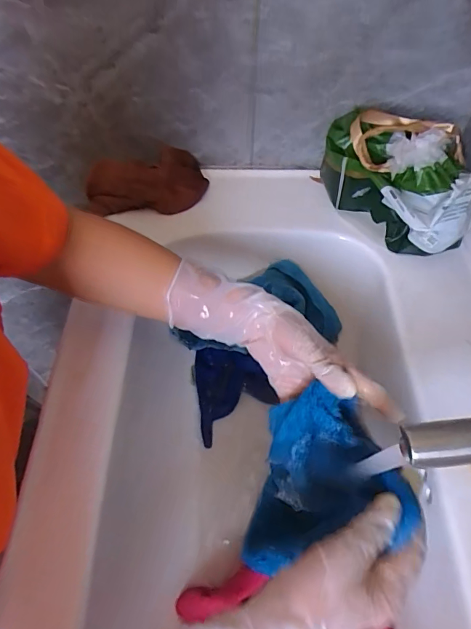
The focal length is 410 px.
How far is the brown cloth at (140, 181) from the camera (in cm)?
53.6
